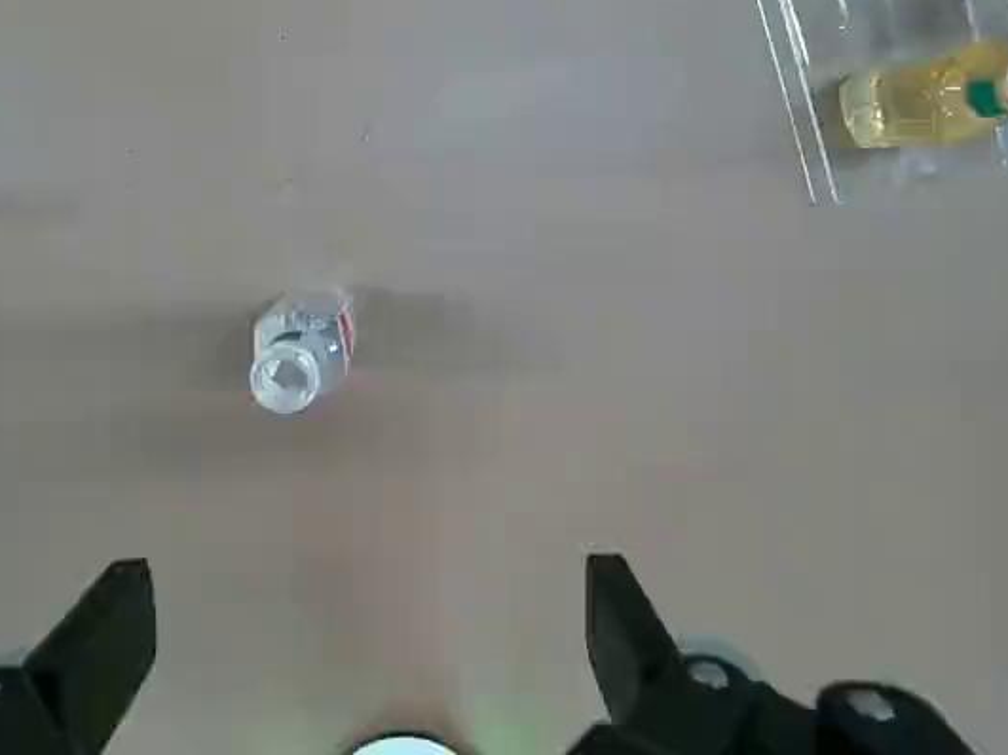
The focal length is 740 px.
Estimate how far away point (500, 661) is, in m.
0.68
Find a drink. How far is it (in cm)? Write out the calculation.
Pixel: (952, 99)
Opposite edges: (924, 63), (946, 144)
Size in pixels = √((946 - 924)² + (144 - 63)²) = 84 px
Real size ≈ 5.8 cm
Depth = focal length · real size / size in pixels = 740 · 5.8 / 84 = 51.1 cm
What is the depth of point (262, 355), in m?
0.44
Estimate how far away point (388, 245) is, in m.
0.62
